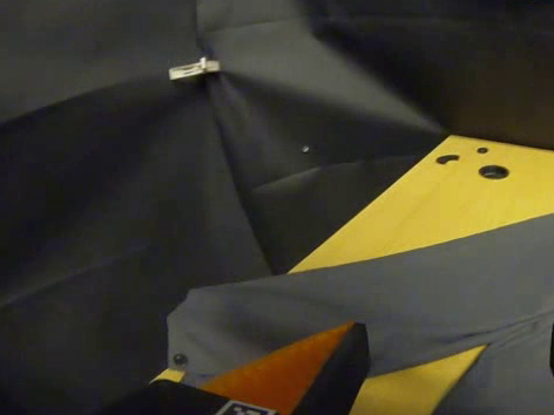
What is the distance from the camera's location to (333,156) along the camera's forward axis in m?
0.829

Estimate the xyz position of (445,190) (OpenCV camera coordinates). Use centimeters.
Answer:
(26.7, -2.9, 55.4)

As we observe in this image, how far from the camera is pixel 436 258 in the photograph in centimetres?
41.3

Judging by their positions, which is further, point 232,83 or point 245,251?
point 245,251

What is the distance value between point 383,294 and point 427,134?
511 mm

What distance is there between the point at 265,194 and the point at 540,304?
0.629 m

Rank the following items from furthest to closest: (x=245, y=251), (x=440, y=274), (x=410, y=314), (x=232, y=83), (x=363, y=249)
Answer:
(x=245, y=251) → (x=232, y=83) → (x=363, y=249) → (x=440, y=274) → (x=410, y=314)

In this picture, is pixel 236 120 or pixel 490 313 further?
pixel 236 120

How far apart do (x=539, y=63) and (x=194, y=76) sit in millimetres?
662

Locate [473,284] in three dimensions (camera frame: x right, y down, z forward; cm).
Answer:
(20.0, 9.9, 35.5)

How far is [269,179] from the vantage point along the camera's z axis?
32.85 inches

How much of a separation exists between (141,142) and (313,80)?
384 millimetres

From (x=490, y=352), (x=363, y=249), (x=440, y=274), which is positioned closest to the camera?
(x=490, y=352)

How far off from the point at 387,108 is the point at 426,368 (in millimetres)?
614

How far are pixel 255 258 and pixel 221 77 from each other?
44.2cm

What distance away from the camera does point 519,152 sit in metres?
0.601

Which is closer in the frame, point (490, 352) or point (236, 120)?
point (490, 352)

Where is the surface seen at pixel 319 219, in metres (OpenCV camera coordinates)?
(0.100, 0.032, 0.880)

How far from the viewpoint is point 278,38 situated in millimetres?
721

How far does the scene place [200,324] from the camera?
383mm

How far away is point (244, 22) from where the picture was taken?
0.711m

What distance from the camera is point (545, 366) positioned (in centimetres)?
23.8

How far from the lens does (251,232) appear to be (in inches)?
33.65
